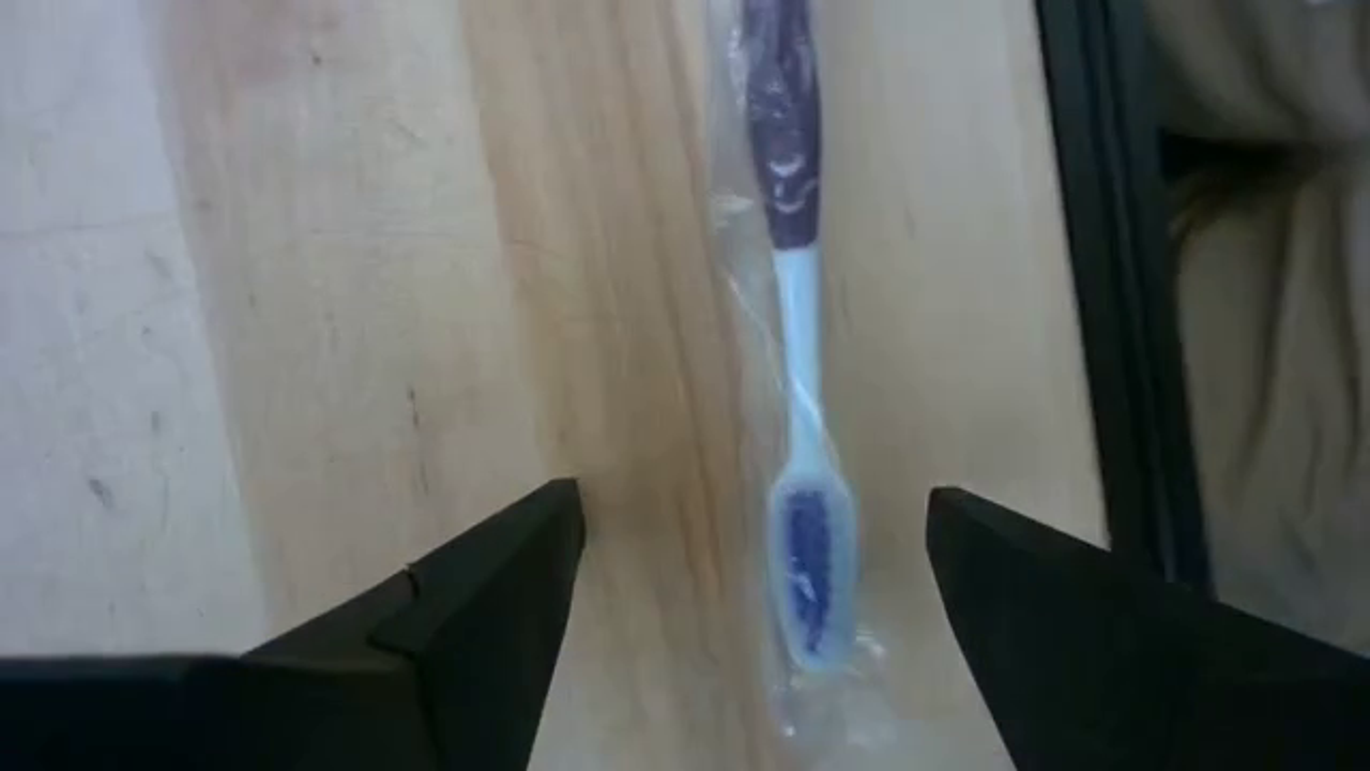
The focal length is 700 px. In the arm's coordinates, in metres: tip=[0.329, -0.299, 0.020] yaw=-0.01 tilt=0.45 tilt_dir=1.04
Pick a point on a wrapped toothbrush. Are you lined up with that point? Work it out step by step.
Wrapped toothbrush: pixel (797, 407)
Spot straight below the gripper: (742, 508)
Offset right in the picture: about 0.009 m
Offset up in the picture: about 0.017 m
Picture right, in the arm's axes = (cos(yaw), sin(yaw)) = (cos(-0.01), sin(-0.01)) = (1.000, -0.010)
Picture up, in the arm's axes = (-sin(yaw), cos(yaw)) = (0.010, 1.000)
Move = offset right * picture right + offset up * picture up = 0.009 * (1.000, -0.010) + 0.017 * (0.010, 1.000) = (0.009, 0.017) m
Target = tip + move = (0.329, -0.299) + (0.009, 0.017) = (0.338, -0.282) m
Length of the move = sqrt(0.009^2 + 0.017^2) = 0.019 m
Lined up (within 0.02 m)? 0.019 < 0.02, so yes
